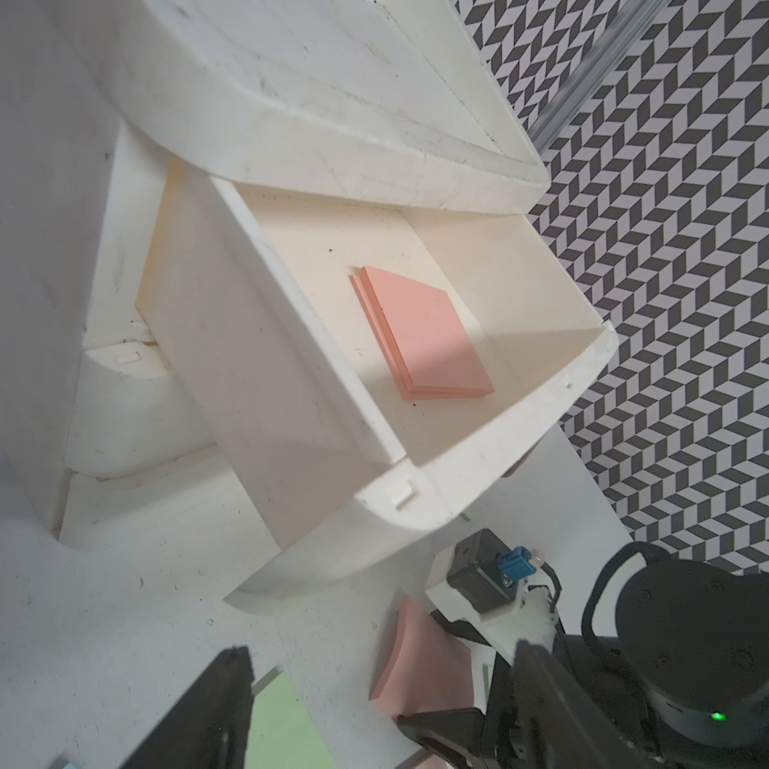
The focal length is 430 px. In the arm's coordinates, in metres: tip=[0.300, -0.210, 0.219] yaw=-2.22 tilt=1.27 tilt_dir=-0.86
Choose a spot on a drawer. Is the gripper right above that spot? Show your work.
Drawer: at (359, 468)
Going straight down, the gripper lands at: (152, 757)
Offset right in the picture ≈ -0.011 m (measured in the arm's xy plane; from this camera angle, the point appears right of the landing spot)
Offset up in the picture ≈ 0.036 m
Picture right, in the arm's axes = (cos(yaw), sin(yaw)) = (cos(-2.22), sin(-2.22)) = (-0.605, -0.797)
Picture up, in the arm's axes = (-sin(yaw), cos(yaw)) = (0.797, -0.605)
Move = offset right × picture right + offset up × picture up = -0.011 × (-0.605, -0.797) + 0.036 × (0.797, -0.605) = (0.035, -0.013) m
New position = tip + move = (0.300, -0.210) + (0.035, -0.013) = (0.335, -0.223) m
Length of the move = √(0.035² + (-0.013)²) = 0.037 m
Lined up (within 0.02 m)? 0.037 ≥ 0.02, so no
